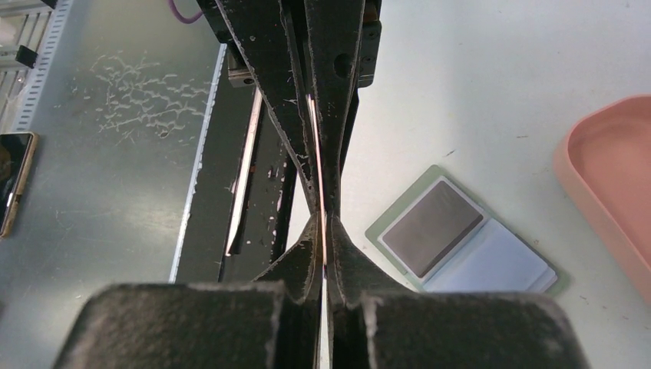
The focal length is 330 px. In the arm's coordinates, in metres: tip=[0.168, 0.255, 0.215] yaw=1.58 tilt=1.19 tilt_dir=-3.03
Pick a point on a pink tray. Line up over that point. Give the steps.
Pink tray: pixel (602, 155)
Spot straight below the gripper: (376, 255)
Gap right in the image ≈ 0.215 m
Gap up in the image ≈ 0.085 m
Image right, in the arm's axes = (cos(yaw), sin(yaw)) = (cos(1.58), sin(1.58)) = (-0.009, 1.000)
Image up, in the arm's axes = (-sin(yaw), cos(yaw)) = (-1.000, -0.009)
Move = gap right × image right + gap up × image up = 0.215 × (-0.009, 1.000) + 0.085 × (-1.000, -0.009) = (-0.087, 0.214) m
Target = tip + move = (0.168, 0.255) + (-0.087, 0.214) = (0.081, 0.469) m
Distance to move = √((-0.087)² + 0.214²) = 0.231 m
Lined up to begin with (within 0.02 m)? 0.231 ≥ 0.02, so no
